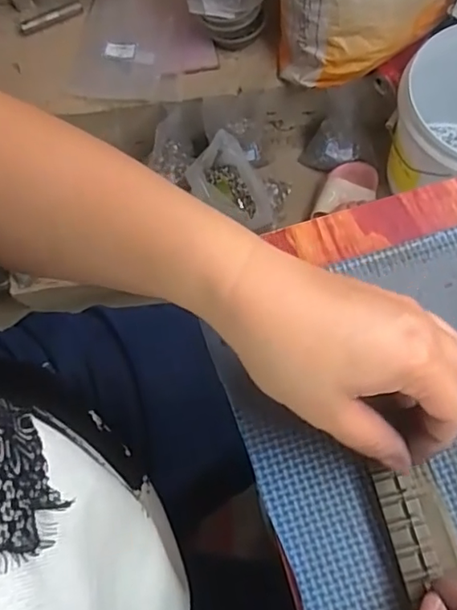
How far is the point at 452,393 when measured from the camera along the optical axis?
9.60 inches

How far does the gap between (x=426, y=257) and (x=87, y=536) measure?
0.233 m

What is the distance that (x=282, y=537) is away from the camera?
0.290m

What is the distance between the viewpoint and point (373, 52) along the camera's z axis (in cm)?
84.3

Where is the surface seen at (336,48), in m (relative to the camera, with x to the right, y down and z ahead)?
(0.171, -0.408, 0.831)

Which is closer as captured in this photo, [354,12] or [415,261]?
[415,261]

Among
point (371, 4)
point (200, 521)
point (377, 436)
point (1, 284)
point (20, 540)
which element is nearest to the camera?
point (20, 540)

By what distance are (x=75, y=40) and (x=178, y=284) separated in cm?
96.4

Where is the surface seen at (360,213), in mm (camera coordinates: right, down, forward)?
(84, -60, 346)

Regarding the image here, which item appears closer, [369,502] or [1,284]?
[369,502]

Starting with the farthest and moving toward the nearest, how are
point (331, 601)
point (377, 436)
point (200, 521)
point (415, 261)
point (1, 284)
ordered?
point (1, 284), point (200, 521), point (415, 261), point (331, 601), point (377, 436)

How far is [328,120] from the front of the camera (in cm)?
102.8

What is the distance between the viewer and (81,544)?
0.872 ft

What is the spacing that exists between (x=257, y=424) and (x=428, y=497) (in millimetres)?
93

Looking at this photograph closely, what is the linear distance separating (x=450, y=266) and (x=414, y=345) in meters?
0.116

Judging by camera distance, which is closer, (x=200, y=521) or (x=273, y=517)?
(x=273, y=517)

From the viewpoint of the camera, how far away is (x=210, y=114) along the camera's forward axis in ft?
3.234

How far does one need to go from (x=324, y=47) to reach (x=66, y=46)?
50.0 centimetres

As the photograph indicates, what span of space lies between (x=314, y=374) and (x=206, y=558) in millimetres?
355

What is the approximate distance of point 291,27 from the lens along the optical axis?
874mm

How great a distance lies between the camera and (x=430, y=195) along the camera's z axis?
13.46 inches

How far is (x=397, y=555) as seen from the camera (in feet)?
0.910

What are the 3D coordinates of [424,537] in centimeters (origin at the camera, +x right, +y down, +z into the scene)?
(9.4, 10.9, 27.7)
